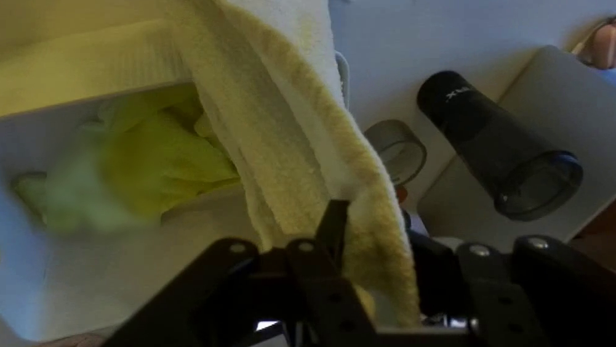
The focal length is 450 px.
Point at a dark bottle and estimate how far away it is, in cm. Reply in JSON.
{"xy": [525, 171], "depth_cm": 45.7}
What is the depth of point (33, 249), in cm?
56.0
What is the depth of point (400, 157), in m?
0.64
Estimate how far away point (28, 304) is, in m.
0.52
